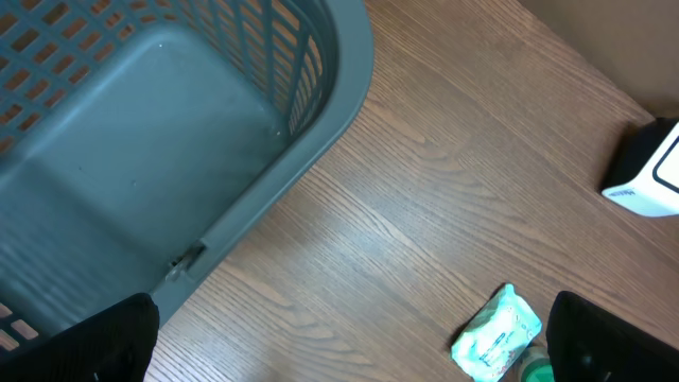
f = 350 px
**Question:** From where the camera sits, does the spot at <57, 49> lie nearer than the spot at <447, 273>? Write 1 for yes and 0 for no.
**Answer:** 1

**Question:** How far away from the viewer does the spot at <423, 22> sit?
**Answer:** 48.7 centimetres.

**Question:** What is the distance between the camera and the spot at <352, 314>?
**Answer:** 45.4 centimetres.

**Question:** How far would I have to move to get from the spot at <423, 22> to the spot at <442, 35> in a straight line?
**Answer:** 3.3 centimetres.

**Question:** How far off is the spot at <106, 229> from whoever took this picture?
**Answer:** 41.7 centimetres.

**Question:** Of the spot at <89, 144> and the spot at <442, 35>, is the latter farther from the camera? Write 1 for yes and 0 for no.
**Answer:** 1

